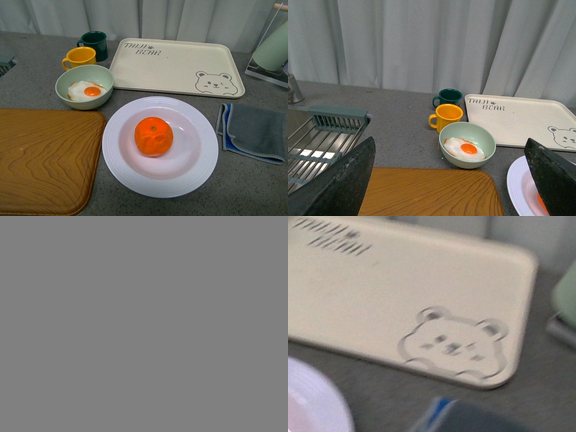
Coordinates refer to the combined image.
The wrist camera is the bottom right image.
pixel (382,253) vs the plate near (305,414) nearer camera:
The plate near (305,414)
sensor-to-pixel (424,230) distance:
64.0 cm
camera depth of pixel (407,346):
47.2 cm
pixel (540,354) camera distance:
47.7 cm
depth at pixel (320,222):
66.5 cm
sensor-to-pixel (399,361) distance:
45.4 cm
